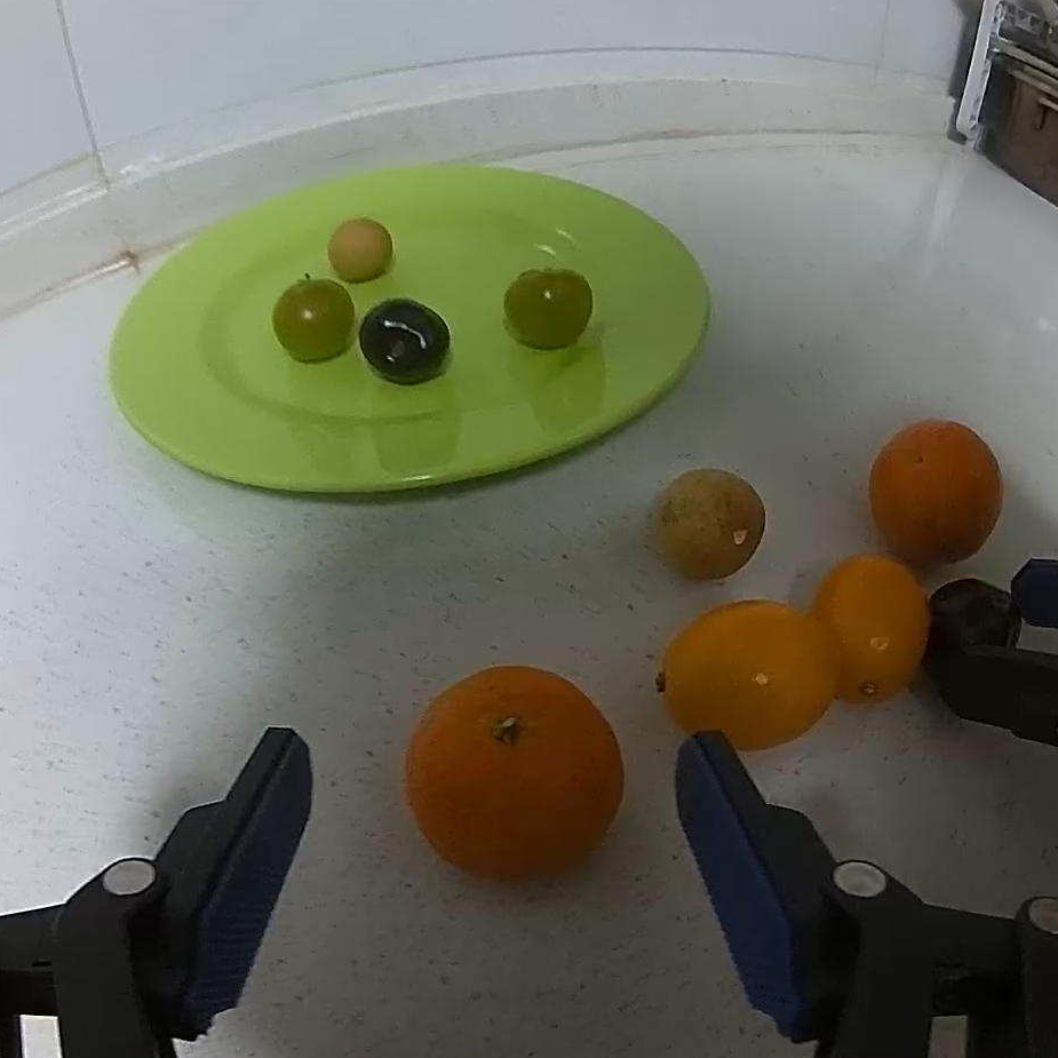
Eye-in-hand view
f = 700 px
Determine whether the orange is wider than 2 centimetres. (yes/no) yes
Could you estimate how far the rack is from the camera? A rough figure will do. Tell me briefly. Maybe 41 centimetres.
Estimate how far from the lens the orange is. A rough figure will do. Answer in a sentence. That's 11 centimetres.
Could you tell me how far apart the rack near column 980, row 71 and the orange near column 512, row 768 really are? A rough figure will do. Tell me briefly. Best guess: 72 centimetres.
